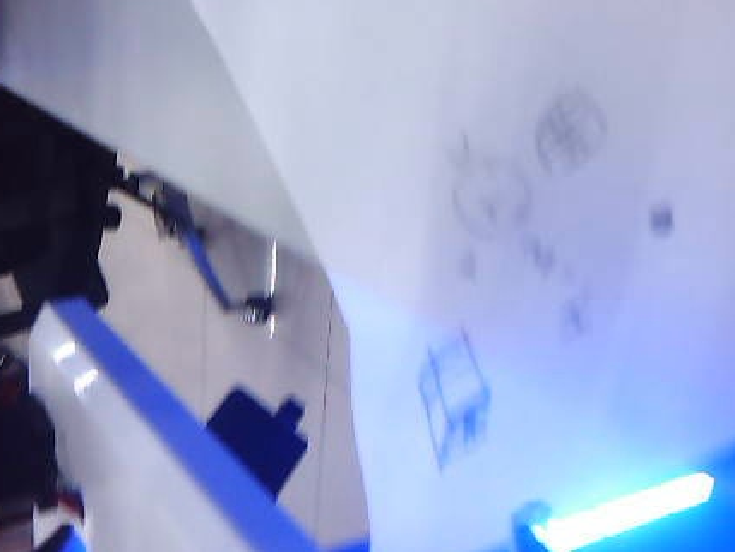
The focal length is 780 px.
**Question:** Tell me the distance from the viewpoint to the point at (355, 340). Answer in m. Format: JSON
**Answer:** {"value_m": 0.190}

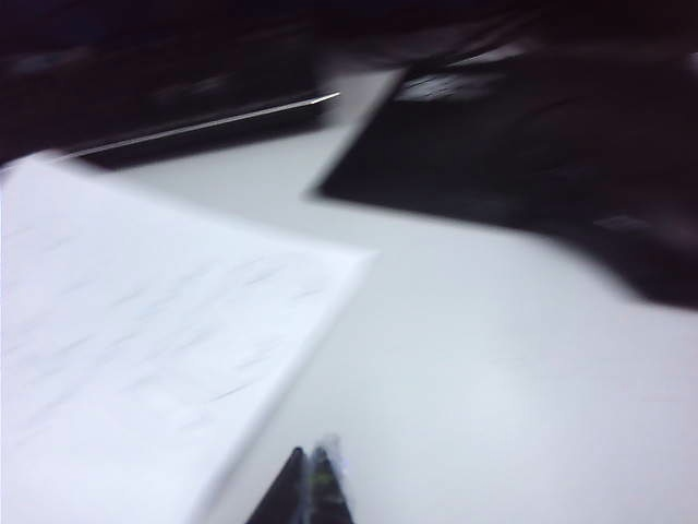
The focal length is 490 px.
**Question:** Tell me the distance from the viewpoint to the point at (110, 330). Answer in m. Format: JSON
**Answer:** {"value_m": 0.276}

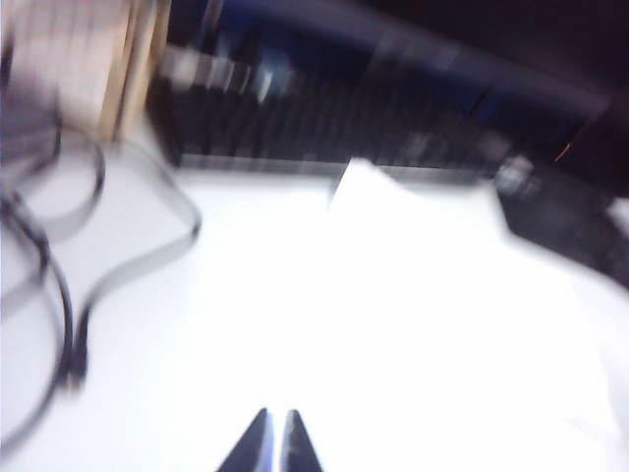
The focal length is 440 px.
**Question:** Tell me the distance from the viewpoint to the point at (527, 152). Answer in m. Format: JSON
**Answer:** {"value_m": 0.792}

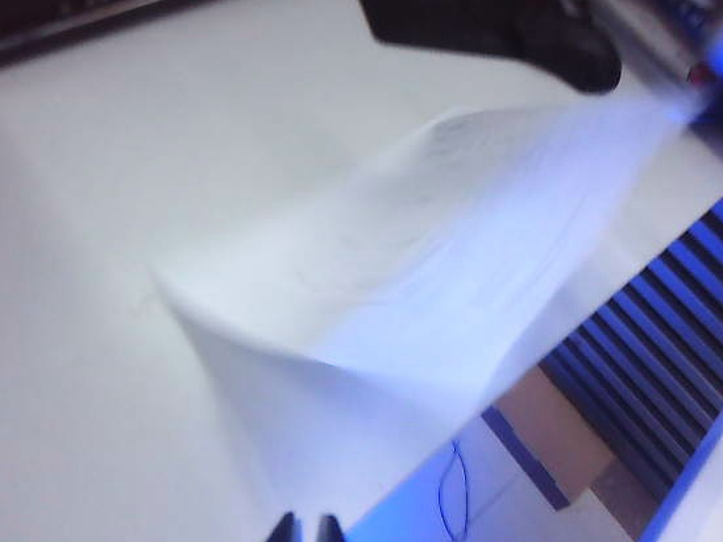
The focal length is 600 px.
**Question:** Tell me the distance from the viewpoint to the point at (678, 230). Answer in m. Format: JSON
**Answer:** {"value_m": 0.496}

